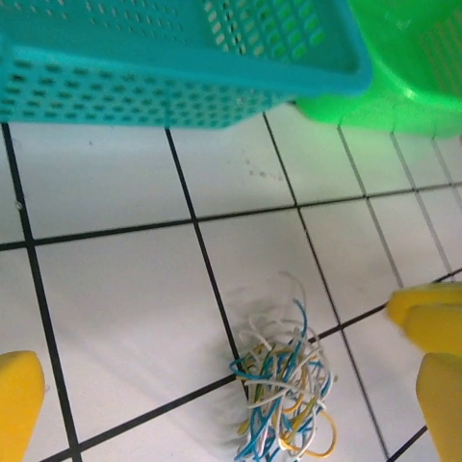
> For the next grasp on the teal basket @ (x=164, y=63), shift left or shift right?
Left
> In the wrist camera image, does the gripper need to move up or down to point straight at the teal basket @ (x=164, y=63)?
Up
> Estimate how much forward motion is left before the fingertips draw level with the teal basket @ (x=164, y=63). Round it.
8 centimetres
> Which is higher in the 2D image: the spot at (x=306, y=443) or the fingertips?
The fingertips
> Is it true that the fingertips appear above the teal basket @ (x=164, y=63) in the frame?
No
